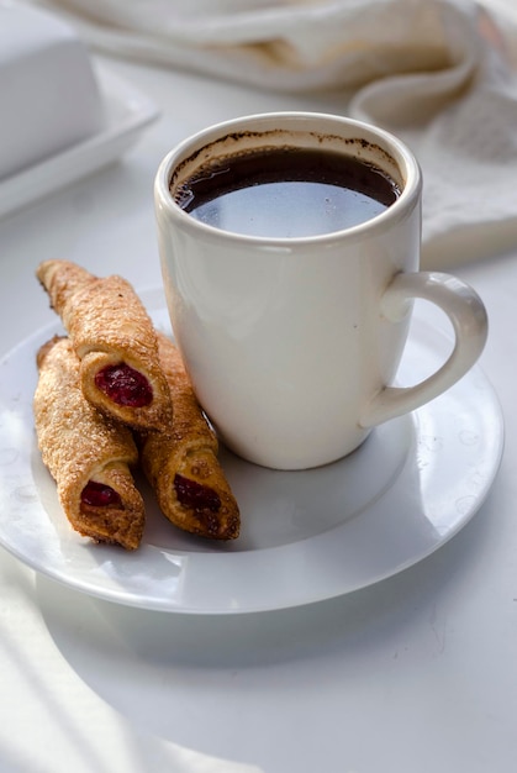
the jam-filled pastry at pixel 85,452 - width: 2.8 centimetres
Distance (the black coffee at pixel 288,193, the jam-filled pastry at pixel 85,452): 11.2 centimetres
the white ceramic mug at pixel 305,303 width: 9.2 centimetres
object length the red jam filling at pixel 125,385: 2.0 centimetres
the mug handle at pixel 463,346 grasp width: 3.3 centimetres
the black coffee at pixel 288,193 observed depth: 51.7 centimetres
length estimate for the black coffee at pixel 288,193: 7.6 centimetres
